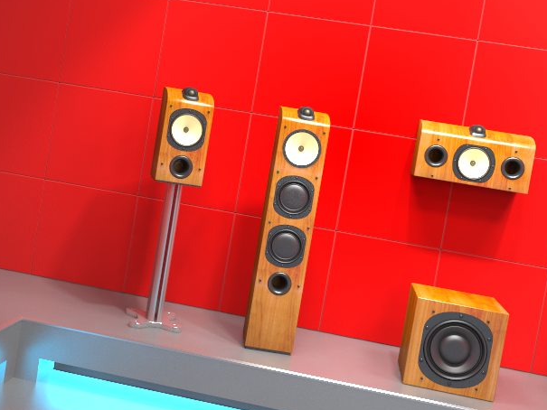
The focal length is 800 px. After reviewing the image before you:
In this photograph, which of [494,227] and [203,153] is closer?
[203,153]

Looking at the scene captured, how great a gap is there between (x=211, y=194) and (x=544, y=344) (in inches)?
67.9

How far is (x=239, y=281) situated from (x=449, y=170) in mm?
1151

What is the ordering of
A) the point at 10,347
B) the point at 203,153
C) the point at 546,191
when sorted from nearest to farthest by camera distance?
the point at 10,347 → the point at 203,153 → the point at 546,191

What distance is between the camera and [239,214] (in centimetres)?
396

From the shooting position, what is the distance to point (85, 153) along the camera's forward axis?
401 centimetres

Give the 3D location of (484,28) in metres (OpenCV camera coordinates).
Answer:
(0.98, -0.83, 3.78)

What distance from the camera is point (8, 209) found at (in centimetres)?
407

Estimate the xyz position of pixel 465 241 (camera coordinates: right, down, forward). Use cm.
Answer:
(90, 17, 386)

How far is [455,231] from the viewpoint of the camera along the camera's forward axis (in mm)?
3861

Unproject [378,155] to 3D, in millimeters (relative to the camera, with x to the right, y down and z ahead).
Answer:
(500, -237, 3869)

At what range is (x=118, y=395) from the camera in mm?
3318

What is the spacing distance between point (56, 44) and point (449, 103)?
6.45ft

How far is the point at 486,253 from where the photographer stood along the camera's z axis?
385cm

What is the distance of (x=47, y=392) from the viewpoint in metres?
3.20

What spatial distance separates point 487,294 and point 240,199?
1.25 metres

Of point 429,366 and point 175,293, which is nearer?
point 429,366

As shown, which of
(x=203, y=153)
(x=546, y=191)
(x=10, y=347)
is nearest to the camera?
(x=10, y=347)

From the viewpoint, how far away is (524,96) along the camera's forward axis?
3.78 m

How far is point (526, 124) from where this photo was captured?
3792 mm

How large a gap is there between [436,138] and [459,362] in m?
0.98

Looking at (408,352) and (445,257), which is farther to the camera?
(445,257)

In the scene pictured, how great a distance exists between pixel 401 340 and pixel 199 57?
1650 mm
